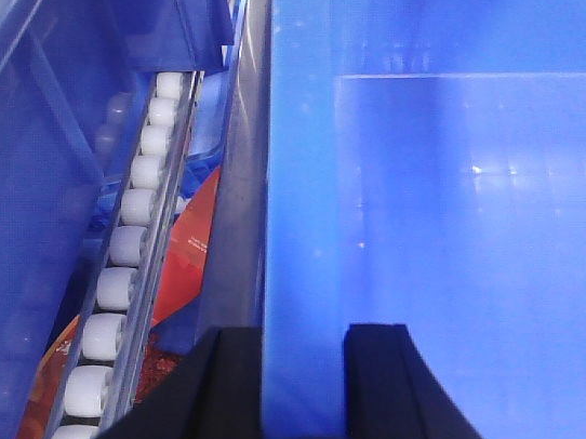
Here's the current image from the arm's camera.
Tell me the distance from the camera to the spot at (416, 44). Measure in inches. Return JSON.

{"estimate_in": 12.3}

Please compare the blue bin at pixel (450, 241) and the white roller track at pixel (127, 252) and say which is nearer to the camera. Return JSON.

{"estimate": "blue bin"}

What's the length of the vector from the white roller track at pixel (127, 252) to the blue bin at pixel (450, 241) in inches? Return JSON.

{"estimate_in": 9.6}

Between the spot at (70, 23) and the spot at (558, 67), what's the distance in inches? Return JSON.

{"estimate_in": 12.1}

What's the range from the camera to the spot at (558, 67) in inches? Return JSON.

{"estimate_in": 12.9}

